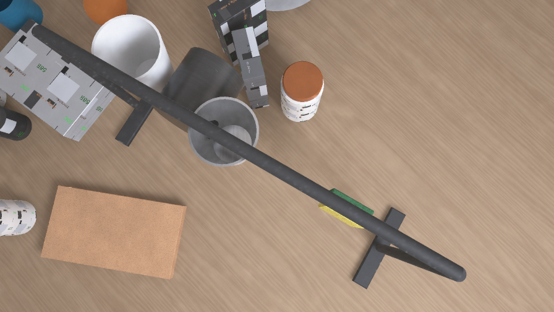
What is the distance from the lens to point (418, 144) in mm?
764

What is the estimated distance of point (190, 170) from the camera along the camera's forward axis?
2.509ft

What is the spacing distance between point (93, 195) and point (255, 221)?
0.318 m

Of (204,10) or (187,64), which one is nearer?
(187,64)

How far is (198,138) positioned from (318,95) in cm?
26.2

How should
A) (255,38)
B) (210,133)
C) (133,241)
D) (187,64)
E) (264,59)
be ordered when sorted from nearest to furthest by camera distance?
(210,133) < (187,64) < (255,38) < (133,241) < (264,59)

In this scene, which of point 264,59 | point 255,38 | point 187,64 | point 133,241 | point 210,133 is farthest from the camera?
point 264,59

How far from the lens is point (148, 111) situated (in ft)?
2.540

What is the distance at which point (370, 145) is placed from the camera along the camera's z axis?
766 millimetres

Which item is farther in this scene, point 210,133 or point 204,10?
point 204,10

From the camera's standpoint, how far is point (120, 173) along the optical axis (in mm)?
767

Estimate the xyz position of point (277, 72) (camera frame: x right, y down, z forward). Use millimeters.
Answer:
(2, -175, 794)

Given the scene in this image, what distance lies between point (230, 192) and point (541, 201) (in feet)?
2.000

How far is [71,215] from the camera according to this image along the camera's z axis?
2.401 ft

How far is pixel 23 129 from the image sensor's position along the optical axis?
29.99 inches

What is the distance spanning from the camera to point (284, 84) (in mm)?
637

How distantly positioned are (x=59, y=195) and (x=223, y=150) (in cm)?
42.4

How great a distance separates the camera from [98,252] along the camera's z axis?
72.0 centimetres

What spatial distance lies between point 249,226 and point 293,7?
1.510ft

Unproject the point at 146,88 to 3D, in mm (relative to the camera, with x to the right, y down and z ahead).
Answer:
(-147, -76, 427)

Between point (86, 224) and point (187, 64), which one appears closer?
point (187, 64)

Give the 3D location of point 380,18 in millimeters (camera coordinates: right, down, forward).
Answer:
(221, -292, 808)

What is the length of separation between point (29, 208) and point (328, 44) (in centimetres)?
68.3
